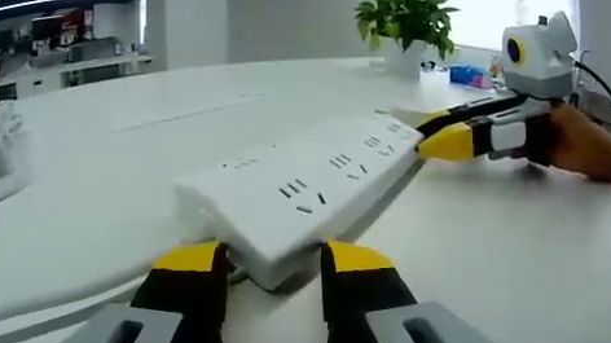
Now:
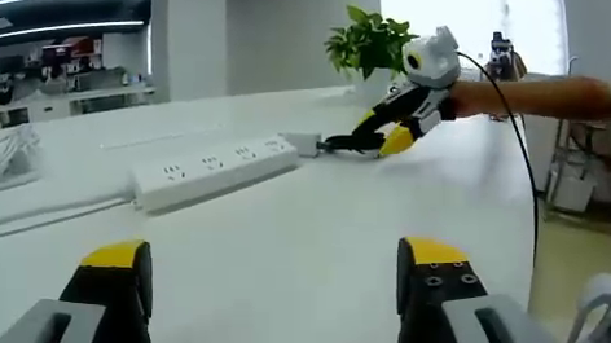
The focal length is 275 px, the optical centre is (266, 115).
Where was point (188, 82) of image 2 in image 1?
[187, 49]
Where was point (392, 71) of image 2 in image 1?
[425, 43]
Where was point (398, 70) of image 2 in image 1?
[431, 43]
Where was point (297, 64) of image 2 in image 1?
[300, 33]
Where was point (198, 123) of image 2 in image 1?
[232, 94]
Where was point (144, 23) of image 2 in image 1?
out of view
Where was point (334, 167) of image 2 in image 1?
hidden
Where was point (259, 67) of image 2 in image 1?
[260, 37]
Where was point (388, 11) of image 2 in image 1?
out of view
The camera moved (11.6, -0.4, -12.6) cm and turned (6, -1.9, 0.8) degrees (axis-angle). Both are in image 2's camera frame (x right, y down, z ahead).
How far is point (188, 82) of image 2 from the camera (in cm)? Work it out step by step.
In image 1: (187, 49)
Lens distortion: small
With the camera's turn undone = (187, 49) rotated by (-6, 1.9, -0.8) degrees = (197, 80)
Shift in x = 197 − 188 = 9 px, too small to triangulate
Depth ≈ 284.9 cm
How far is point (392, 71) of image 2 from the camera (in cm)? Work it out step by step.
In image 1: (425, 43)
Lens distortion: too large to triangulate
Depth ≈ 90.6 cm
